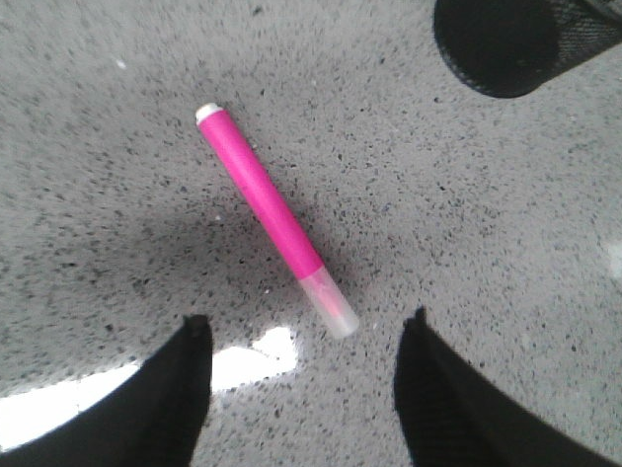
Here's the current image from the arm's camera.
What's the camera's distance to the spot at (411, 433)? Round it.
I'd say 0.11 metres.
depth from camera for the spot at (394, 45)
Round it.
Close to 0.27 metres.
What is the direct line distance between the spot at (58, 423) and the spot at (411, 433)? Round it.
0.18 metres or so.
